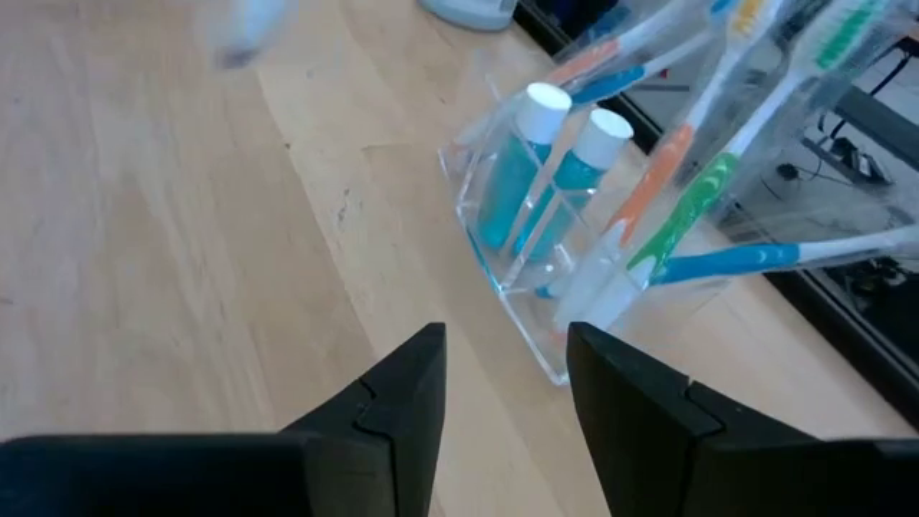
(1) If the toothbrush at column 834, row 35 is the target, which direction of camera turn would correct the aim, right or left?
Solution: right
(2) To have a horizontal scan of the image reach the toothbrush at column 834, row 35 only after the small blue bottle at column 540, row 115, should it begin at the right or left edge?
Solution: left
